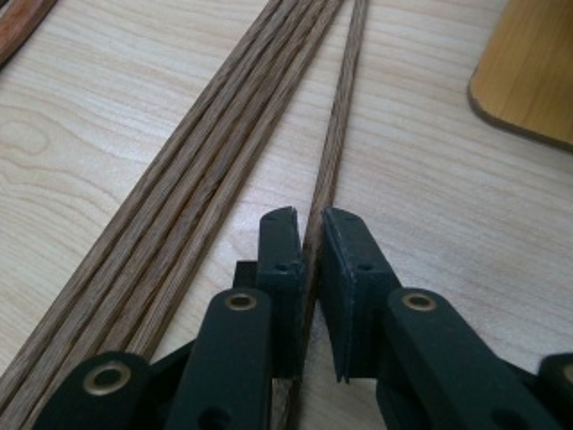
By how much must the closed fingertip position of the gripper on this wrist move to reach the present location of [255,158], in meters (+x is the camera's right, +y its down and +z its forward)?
(-0.016, -0.025, 0.017)

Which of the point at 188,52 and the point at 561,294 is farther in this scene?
the point at 188,52

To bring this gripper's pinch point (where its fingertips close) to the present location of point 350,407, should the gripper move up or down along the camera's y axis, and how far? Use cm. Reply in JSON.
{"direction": "down", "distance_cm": 4.4}

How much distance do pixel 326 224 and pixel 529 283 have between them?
6.1 centimetres

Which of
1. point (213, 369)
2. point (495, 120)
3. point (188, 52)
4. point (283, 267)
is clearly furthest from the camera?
point (188, 52)

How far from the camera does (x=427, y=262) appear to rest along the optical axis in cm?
11.3

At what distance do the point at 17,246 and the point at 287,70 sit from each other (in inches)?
4.37

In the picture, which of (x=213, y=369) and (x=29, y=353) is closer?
(x=213, y=369)

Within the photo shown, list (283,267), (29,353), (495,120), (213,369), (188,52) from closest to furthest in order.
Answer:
(213,369)
(283,267)
(29,353)
(495,120)
(188,52)

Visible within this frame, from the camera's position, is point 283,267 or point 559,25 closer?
point 283,267

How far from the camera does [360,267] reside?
2.98 inches

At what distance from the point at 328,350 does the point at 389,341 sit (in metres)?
0.025

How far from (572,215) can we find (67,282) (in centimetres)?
15.3

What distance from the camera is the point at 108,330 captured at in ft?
0.307

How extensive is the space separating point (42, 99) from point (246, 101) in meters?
0.084

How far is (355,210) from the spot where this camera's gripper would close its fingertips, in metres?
0.019

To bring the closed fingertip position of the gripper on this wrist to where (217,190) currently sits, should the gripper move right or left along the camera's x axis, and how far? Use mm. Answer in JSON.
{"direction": "left", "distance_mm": 28}

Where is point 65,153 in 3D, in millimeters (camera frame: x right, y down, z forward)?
(-81, -23, 140)

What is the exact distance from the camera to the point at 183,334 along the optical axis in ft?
0.350

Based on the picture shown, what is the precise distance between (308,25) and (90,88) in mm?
88

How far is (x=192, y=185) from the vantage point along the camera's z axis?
12.6 cm

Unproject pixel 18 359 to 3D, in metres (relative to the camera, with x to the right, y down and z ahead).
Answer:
(-0.078, 0.042, 0.110)

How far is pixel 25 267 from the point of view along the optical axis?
0.125m

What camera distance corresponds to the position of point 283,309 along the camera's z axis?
2.98 inches

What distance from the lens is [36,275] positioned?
12.3cm

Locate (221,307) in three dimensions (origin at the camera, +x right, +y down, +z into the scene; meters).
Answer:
(-0.011, 0.016, 0.067)

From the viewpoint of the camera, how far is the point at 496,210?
0.116m
